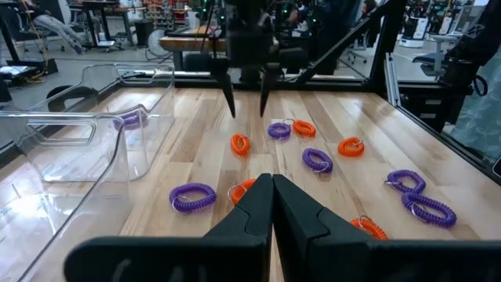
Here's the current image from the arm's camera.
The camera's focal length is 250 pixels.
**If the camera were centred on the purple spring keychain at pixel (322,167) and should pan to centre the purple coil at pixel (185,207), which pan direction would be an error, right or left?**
Right

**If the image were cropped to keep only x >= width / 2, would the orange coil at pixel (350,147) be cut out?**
No

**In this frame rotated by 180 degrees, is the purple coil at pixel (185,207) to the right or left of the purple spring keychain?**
Right

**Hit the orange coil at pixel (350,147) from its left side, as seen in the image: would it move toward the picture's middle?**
No

